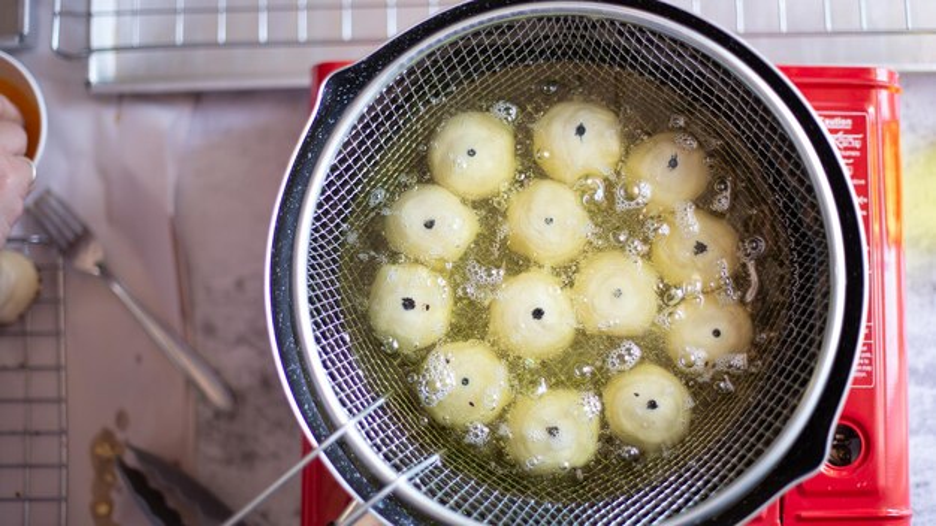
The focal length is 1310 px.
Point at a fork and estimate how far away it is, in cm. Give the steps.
Position in the image: (96, 266)
Edges: (35, 199), (232, 410)
Span in pixels = sqrt((232 - 35)^2 + (410 - 199)^2) = 289 px
True span: about 17.6 cm
Distance from the camera = focal length * true span / span in pixels = 1310 * 17.6 / 289 = 79.8 cm
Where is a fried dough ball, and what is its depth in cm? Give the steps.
Position in the image: (553, 431)
Edges: (506, 447), (600, 413)
Span in pixels = sqrt((600 - 506)^2 + (447 - 413)^2) = 100 px
True span: about 5.2 cm
Distance from the camera = focal length * true span / span in pixels = 1310 * 5.2 / 100 = 68.1 cm
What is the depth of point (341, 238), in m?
0.69
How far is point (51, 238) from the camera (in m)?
0.80
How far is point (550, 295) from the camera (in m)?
0.69
